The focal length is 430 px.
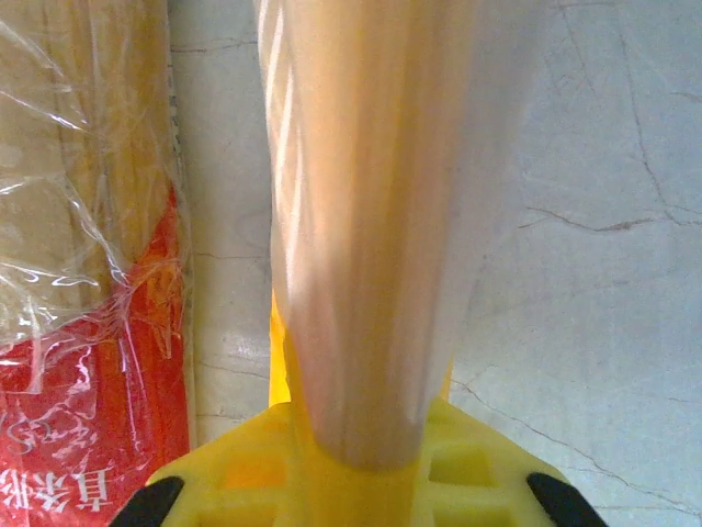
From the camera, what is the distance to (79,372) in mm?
94

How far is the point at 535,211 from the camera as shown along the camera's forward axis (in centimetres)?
10.5

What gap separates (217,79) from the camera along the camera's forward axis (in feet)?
0.338

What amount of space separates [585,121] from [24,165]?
11.9 centimetres

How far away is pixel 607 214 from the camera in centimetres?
10.4

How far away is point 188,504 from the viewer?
55mm

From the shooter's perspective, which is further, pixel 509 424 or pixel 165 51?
pixel 509 424

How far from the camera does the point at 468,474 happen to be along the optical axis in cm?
6.4

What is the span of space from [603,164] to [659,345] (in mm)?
50

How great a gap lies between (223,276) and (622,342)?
10.7 centimetres

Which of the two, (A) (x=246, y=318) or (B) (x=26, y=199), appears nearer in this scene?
(B) (x=26, y=199)

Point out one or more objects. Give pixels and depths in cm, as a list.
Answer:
- yellow pasta box (373, 221): 6.9 cm

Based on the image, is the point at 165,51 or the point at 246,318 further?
the point at 246,318

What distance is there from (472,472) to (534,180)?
7.0 centimetres

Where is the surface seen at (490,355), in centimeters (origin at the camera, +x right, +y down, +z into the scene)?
(3.9, 2.4, 11.5)

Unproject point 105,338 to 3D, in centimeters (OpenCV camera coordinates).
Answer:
(-5.3, 1.6, 9.4)

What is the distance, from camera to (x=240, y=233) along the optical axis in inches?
4.42

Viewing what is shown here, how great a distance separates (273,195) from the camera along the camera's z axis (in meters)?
0.108
